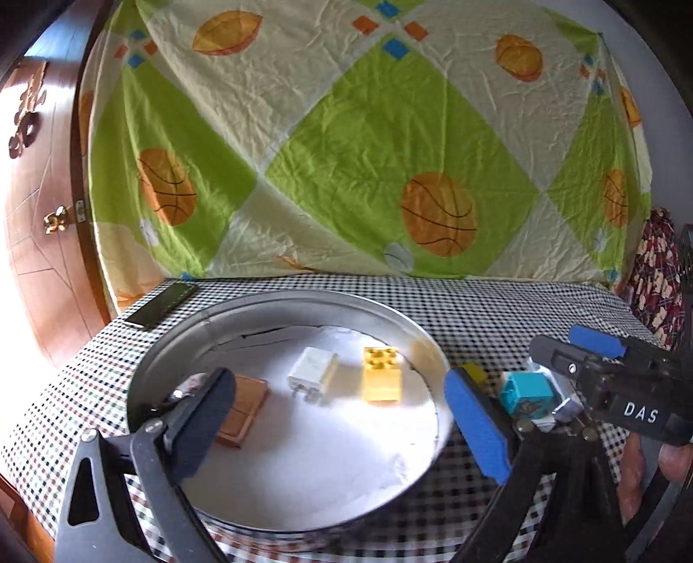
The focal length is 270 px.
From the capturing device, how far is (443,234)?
45.2cm

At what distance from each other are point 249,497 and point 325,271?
41.9cm

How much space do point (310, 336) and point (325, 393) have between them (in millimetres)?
94

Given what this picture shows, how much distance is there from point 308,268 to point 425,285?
22.7cm

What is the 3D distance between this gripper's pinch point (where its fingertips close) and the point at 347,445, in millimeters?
106

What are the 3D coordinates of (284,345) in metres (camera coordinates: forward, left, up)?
(0.311, 0.066, -0.059)

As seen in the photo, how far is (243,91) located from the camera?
32.5 centimetres

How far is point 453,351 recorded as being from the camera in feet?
1.007

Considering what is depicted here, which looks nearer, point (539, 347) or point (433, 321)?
point (539, 347)

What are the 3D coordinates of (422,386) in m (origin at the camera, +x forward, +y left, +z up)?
(0.235, -0.081, -0.087)

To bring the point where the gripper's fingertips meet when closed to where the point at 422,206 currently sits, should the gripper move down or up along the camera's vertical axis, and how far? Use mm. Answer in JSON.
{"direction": "up", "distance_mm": 191}

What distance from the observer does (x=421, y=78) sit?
0.314 metres

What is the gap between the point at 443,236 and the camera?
45.4cm

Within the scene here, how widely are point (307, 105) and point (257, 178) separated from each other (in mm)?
154

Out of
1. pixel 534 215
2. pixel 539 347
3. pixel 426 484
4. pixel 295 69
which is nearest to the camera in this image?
pixel 539 347

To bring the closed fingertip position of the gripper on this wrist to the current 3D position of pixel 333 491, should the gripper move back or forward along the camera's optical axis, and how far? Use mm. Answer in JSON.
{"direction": "forward", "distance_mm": 23}

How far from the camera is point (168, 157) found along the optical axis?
1.215 ft

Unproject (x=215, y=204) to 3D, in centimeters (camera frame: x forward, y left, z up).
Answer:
(42.8, 22.5, 16.8)

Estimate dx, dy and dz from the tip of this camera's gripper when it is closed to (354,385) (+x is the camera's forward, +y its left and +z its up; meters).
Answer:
(0.122, -0.016, -0.054)

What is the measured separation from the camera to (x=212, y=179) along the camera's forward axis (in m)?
0.406

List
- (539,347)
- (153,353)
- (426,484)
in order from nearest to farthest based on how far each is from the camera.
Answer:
(539,347) < (426,484) < (153,353)

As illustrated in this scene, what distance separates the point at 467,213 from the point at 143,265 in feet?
2.272

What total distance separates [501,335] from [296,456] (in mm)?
320

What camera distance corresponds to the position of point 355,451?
0.186 metres

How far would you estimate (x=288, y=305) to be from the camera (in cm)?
31.7

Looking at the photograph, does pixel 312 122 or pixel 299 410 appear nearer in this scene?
pixel 299 410

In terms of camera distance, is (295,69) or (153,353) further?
(295,69)
